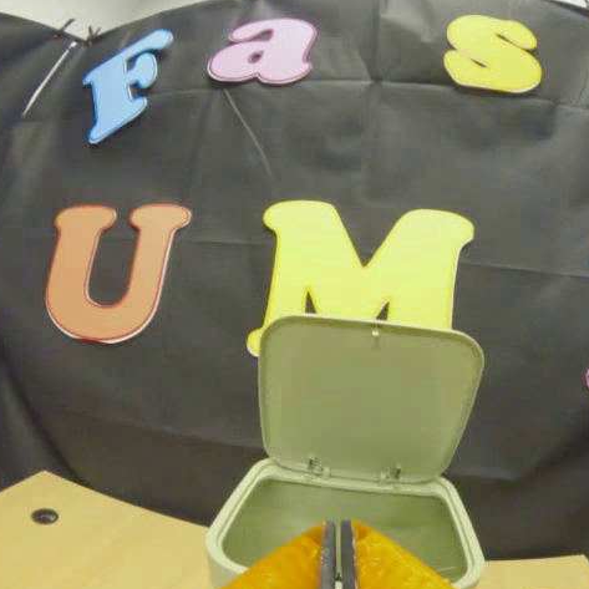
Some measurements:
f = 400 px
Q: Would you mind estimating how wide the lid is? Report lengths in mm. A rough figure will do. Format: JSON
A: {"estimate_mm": 204}
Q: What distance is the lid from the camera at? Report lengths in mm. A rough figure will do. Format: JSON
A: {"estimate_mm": 366}
